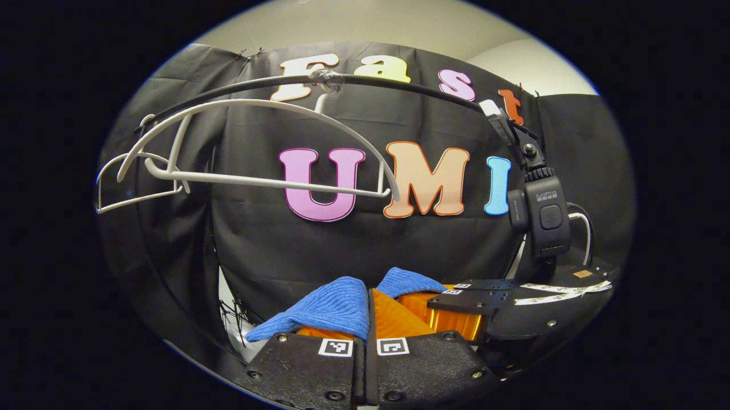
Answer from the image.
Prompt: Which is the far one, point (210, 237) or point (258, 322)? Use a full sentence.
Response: Between point (210, 237) and point (258, 322), the object deeper in the scene is point (258, 322).

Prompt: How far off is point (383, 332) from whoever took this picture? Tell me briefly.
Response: Point (383, 332) has a depth from the camera of 7.5 cm.

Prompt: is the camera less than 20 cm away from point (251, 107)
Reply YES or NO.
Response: NO

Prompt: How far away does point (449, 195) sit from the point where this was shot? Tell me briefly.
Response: The scene depth at point (449, 195) is 60.2 cm.

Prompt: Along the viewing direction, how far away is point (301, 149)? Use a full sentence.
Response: In this image, the depth of point (301, 149) is roughly 58.0 cm.

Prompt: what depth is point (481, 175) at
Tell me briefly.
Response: The distance from the camera to point (481, 175) is 60.4 cm.

